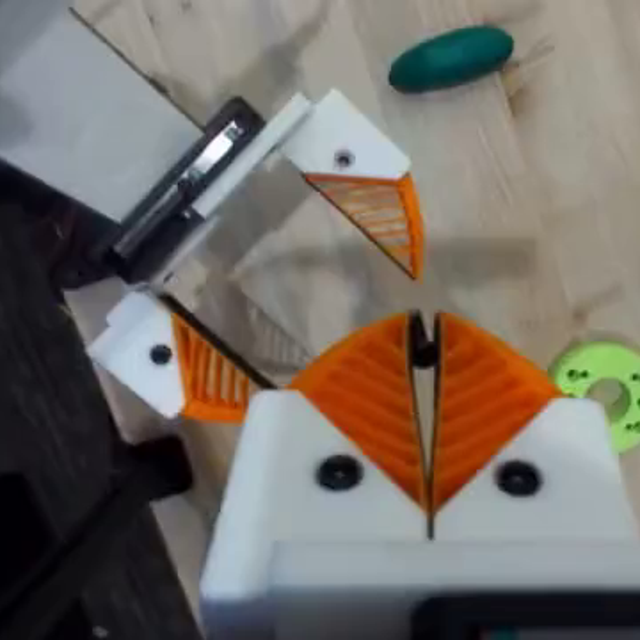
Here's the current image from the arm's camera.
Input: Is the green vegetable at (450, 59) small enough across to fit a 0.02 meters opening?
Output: No
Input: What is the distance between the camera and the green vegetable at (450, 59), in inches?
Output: 17.7 inches
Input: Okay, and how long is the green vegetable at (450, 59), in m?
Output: 0.092 meters
